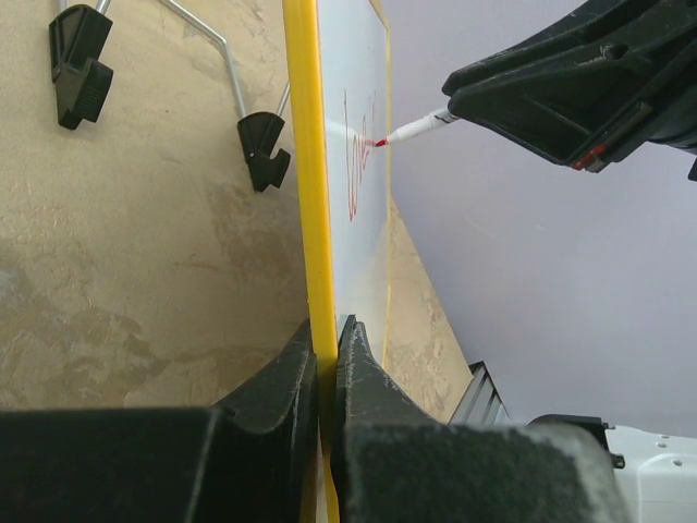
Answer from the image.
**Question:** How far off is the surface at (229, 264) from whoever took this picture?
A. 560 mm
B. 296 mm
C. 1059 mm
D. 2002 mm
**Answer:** B.

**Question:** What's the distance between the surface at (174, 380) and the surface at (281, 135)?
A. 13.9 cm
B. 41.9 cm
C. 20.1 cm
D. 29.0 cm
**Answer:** D.

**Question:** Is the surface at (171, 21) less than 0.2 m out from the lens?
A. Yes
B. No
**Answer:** B.

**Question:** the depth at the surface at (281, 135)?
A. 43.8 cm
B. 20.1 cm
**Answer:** A.

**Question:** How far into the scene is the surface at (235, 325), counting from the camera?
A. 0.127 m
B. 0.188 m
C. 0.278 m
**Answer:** C.

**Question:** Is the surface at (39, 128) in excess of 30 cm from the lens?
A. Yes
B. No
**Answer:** B.

